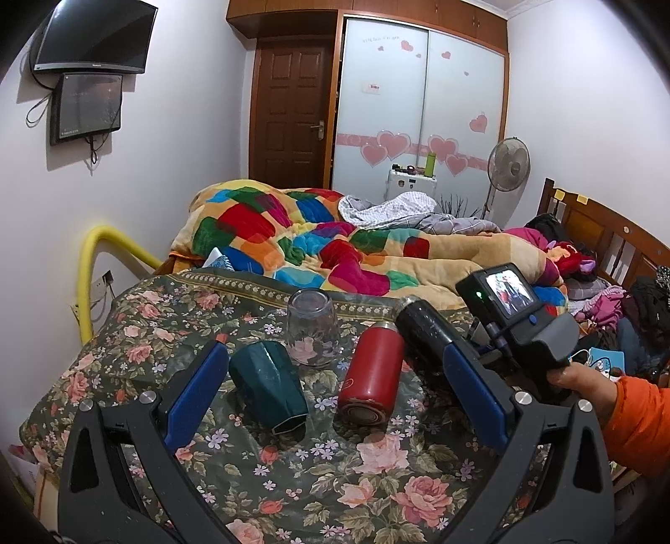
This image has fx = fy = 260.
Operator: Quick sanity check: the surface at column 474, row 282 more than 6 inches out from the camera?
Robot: Yes
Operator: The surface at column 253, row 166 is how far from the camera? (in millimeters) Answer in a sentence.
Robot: The depth of the surface at column 253, row 166 is 2679 millimeters.
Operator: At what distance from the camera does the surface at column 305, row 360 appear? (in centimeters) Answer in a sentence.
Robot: In this image, the depth of the surface at column 305, row 360 is roughly 33 centimeters.
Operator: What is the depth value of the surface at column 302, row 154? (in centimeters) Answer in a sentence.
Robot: From the lens, the surface at column 302, row 154 is about 260 centimeters away.
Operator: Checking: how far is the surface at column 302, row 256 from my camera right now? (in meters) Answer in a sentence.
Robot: The surface at column 302, row 256 sits 0.80 meters from the camera.
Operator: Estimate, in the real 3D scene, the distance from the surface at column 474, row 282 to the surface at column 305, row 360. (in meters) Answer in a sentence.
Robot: The estimated distance from the surface at column 305, row 360 to the surface at column 474, row 282 is 0.23 meters.
